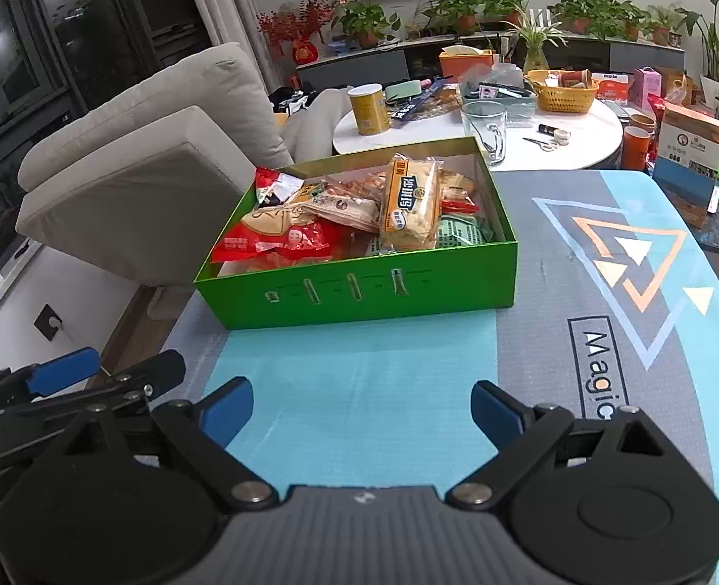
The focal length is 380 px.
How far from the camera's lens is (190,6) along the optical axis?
1555 millimetres

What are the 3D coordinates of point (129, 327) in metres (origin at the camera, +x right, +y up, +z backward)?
(-0.852, -0.130, -1.202)

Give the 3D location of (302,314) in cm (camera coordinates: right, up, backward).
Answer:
(-5.0, -2.0, -32.8)

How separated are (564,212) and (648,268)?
0.116 m

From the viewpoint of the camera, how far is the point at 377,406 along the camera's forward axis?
0.870 feet

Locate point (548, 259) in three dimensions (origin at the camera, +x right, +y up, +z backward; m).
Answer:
(0.178, 0.031, -0.322)

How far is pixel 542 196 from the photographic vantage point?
392 mm

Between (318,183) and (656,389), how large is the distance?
411mm

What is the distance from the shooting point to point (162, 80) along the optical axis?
472 millimetres

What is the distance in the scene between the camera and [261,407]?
28.6 centimetres

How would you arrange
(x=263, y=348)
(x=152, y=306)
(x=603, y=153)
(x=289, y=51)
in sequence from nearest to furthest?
(x=263, y=348)
(x=603, y=153)
(x=152, y=306)
(x=289, y=51)

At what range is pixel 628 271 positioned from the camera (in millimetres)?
285

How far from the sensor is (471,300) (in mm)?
295

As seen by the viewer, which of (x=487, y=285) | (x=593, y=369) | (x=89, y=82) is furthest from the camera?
(x=89, y=82)

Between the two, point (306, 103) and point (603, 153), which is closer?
point (603, 153)

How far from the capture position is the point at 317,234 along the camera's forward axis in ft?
1.016

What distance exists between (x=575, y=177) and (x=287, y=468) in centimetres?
45.6

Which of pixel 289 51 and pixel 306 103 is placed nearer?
pixel 306 103

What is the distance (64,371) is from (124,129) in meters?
0.494

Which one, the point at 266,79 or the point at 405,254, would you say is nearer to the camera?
the point at 405,254

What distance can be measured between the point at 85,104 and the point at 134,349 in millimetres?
964

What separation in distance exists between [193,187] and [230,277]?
28.9 centimetres

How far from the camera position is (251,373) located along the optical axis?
1.029 ft
